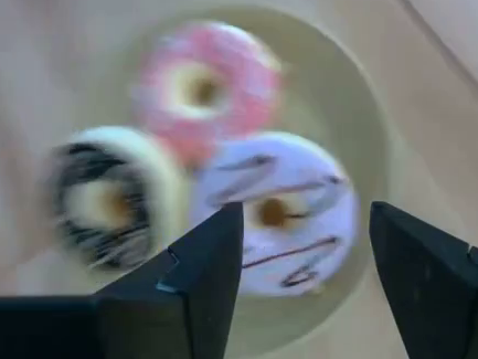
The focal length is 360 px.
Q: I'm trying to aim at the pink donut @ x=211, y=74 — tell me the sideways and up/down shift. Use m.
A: 0.05 m to the left / 0.03 m up
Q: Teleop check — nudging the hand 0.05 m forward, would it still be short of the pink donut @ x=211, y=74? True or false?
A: True
